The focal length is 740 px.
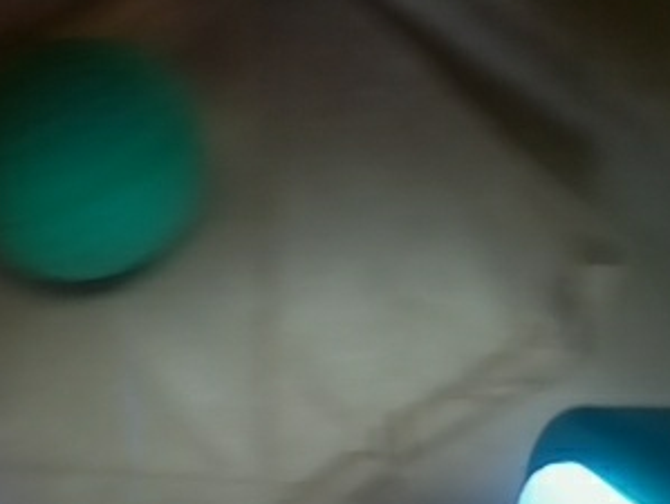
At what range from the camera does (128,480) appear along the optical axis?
0.128 metres

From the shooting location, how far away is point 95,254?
4.93 inches

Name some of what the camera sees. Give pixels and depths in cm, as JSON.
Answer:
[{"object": "green ball", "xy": [79, 162], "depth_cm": 12.6}]

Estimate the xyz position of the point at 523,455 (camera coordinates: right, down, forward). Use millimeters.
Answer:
(33, 36, 136)

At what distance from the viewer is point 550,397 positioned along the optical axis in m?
0.138

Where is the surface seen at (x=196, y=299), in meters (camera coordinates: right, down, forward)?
(-0.025, 0.009, 0.135)

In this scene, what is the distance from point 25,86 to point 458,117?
8.1 centimetres

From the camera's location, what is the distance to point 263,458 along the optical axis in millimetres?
131

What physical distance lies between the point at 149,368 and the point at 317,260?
0.037 meters

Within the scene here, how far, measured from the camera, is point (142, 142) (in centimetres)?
13.0

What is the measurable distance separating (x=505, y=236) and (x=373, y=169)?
0.027 metres

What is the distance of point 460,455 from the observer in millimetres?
135

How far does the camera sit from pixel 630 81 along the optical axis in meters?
0.138

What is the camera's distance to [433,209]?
14.2 centimetres

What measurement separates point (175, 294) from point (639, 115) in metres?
0.090
